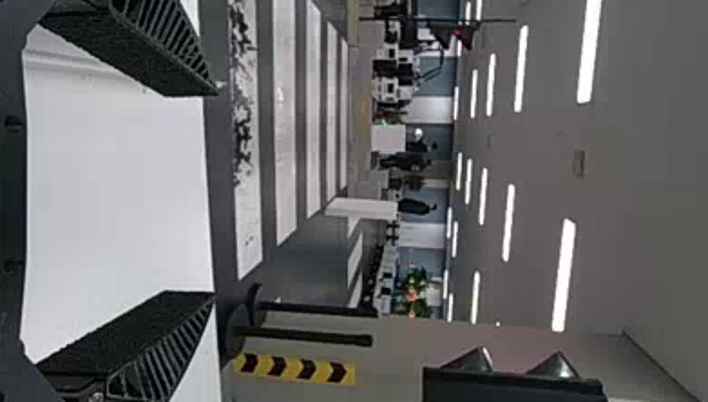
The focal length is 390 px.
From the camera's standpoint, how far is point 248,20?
2.517 meters

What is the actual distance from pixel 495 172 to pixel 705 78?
17.648ft

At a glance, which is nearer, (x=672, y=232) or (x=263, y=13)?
(x=672, y=232)

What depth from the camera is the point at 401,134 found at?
877.0cm

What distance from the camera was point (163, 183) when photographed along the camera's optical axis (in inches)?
21.61

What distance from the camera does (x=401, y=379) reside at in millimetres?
2366

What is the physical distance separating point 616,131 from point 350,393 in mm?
2832

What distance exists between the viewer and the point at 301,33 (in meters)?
3.685

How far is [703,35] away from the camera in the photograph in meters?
2.216

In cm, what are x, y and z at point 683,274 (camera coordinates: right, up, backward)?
(194.5, -43.3, -229.9)

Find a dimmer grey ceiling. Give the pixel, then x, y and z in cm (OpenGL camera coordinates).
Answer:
(667, 160), at (200.8, 26.3, -248.3)

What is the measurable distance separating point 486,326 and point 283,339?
1488 millimetres

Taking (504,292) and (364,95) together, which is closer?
(504,292)

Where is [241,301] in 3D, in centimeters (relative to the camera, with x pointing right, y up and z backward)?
(-74.8, -66.9, -262.8)

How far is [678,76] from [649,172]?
0.635 m

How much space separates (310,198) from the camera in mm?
4259

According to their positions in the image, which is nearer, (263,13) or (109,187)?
(109,187)

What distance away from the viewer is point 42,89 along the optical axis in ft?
1.196
